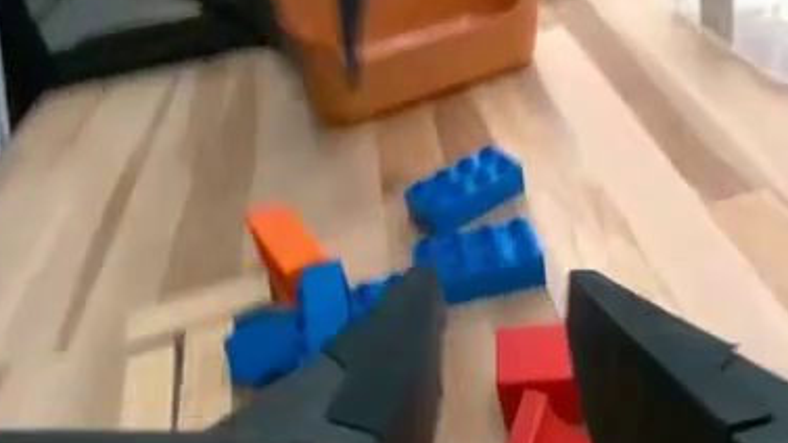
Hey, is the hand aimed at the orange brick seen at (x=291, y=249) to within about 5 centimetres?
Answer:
no
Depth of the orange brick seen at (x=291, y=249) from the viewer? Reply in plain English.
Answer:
35.0 centimetres from the camera.
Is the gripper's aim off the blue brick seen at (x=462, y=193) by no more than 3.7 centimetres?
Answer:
no
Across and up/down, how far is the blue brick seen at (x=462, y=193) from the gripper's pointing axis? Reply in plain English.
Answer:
It's 0.5 centimetres left and 8.5 centimetres down in the gripper's frame.
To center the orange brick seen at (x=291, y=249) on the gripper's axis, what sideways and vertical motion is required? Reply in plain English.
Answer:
Shift 9.2 centimetres left and 9.9 centimetres down.
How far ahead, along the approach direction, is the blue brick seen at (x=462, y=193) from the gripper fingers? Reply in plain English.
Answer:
26.3 centimetres along the approach axis.
